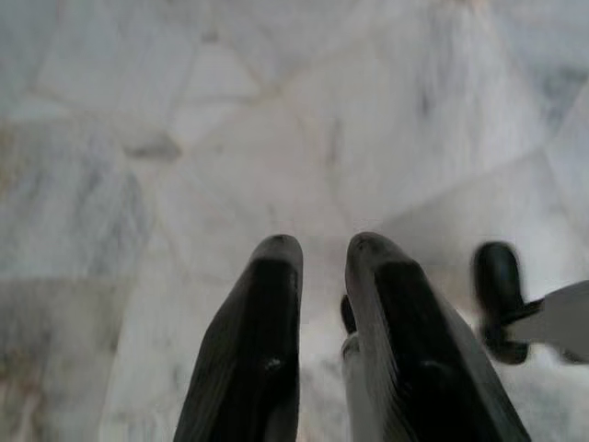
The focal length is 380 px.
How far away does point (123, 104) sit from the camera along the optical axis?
32.40 inches

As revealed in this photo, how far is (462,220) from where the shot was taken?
26.14 inches

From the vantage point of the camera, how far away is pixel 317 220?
69.5cm

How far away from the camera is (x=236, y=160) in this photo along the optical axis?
2.377 ft

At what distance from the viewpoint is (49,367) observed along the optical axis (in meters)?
0.805

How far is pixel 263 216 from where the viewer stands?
2.321ft

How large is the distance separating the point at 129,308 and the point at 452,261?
626 millimetres

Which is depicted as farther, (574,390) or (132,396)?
(132,396)

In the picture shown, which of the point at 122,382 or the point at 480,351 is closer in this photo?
the point at 480,351

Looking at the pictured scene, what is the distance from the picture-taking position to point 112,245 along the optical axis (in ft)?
2.515

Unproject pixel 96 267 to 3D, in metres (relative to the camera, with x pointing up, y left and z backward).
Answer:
(-0.098, 0.421, -0.775)

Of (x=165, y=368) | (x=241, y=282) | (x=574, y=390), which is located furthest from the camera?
(x=165, y=368)

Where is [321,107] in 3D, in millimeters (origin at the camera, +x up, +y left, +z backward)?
(214, -43, -708)

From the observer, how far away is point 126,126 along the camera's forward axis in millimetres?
812

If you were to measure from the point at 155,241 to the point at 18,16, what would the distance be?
647mm

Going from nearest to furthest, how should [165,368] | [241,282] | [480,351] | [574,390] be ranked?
1. [480,351]
2. [241,282]
3. [574,390]
4. [165,368]

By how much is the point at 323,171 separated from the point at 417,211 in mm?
184

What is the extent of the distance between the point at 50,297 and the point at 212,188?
44.6cm

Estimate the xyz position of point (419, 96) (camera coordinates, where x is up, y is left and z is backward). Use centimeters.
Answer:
(22.7, -22.0, -68.5)

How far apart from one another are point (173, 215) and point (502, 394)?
73.1cm

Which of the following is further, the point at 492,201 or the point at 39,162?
the point at 39,162

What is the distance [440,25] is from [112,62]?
2.288 feet

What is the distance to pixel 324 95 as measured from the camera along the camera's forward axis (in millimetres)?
709
